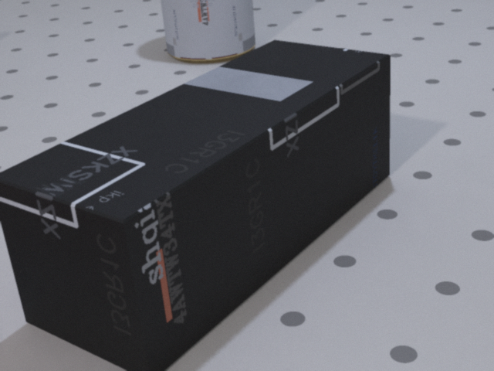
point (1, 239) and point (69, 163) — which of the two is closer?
point (69, 163)

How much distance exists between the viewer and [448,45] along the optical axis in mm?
599

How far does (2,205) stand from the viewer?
28.5 cm

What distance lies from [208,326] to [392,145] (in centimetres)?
19.2

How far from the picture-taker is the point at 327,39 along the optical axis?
0.64m

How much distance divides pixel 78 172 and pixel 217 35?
335 mm

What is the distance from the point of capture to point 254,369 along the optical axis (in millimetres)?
277

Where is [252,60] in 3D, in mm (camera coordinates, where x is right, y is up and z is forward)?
(3, 63, 383)

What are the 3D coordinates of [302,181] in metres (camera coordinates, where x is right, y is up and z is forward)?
(0.024, 0.002, 0.332)

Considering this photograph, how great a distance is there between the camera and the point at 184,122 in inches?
12.41

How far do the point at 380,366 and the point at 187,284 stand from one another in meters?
0.08

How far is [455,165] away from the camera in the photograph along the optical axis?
0.41m

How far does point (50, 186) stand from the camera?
270mm

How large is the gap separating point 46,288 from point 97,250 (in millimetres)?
44

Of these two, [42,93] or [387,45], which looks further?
[387,45]

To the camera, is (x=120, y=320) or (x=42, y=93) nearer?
(x=120, y=320)

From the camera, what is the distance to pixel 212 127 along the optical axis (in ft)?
1.01
